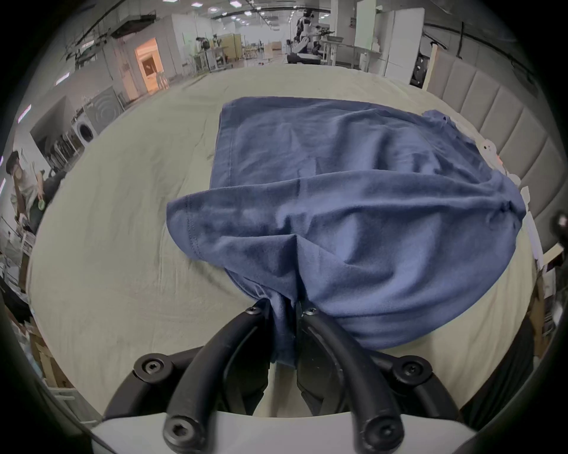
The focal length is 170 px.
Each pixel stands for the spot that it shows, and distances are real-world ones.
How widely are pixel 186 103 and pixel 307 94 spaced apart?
0.274 m

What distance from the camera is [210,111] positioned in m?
0.228

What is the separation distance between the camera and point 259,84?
0.306 m

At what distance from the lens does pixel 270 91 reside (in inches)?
10.54

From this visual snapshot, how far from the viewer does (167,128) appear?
21.3 centimetres

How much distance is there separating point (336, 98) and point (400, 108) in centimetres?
18.4

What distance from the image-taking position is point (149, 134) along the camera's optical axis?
21.3 cm

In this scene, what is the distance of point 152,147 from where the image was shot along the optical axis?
0.185m

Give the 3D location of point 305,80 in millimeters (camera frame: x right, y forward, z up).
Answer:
(54, 322, 378)

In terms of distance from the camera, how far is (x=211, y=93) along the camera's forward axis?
11.65 inches

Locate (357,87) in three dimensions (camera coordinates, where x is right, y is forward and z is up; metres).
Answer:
(0.197, 0.321, 0.378)

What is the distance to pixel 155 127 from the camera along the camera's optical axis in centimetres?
22.7

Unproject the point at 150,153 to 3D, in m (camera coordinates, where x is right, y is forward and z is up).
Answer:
(-0.195, 0.178, 0.108)

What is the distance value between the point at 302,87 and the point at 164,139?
300mm

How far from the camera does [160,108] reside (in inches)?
11.64
